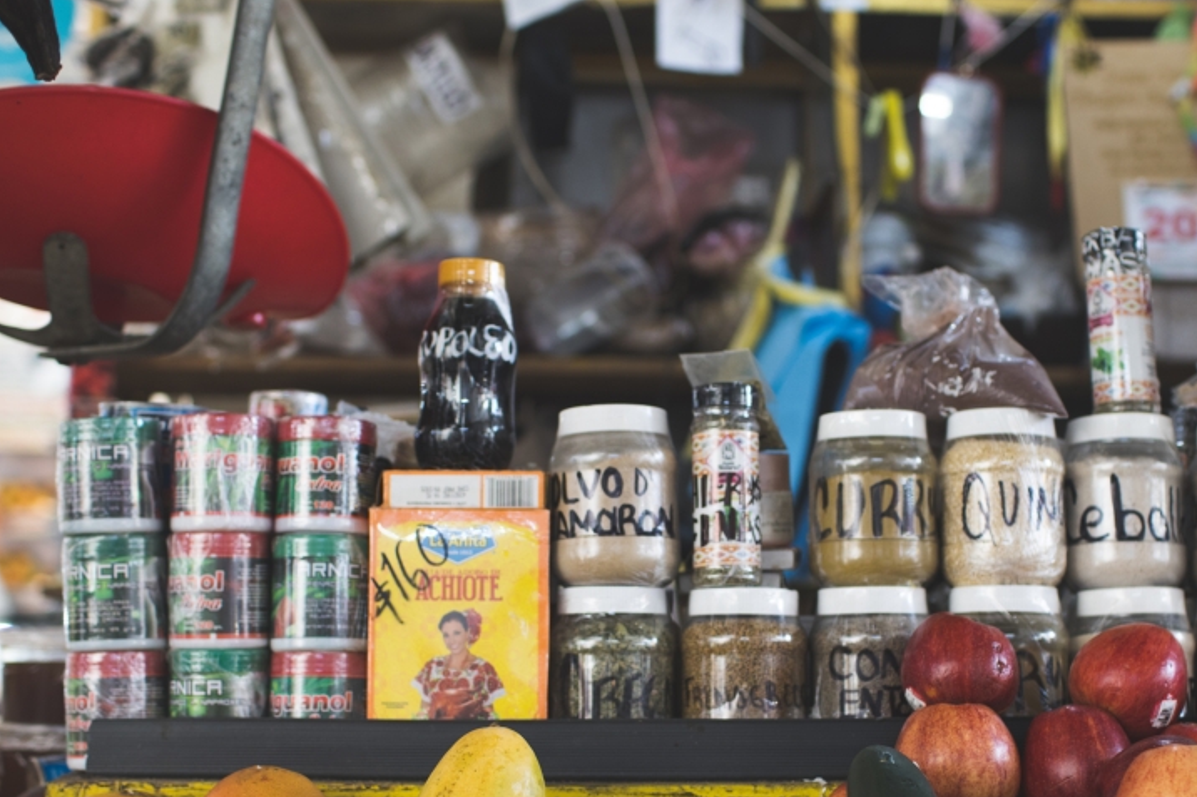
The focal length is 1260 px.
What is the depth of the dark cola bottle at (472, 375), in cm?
142.8
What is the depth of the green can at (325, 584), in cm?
139.1
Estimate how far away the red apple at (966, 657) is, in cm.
122.1
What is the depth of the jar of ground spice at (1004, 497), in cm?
139.8
